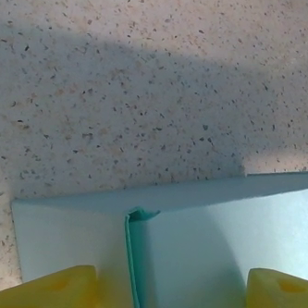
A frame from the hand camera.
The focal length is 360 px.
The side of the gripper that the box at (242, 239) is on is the right.
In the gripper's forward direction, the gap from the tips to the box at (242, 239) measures 10 millimeters.
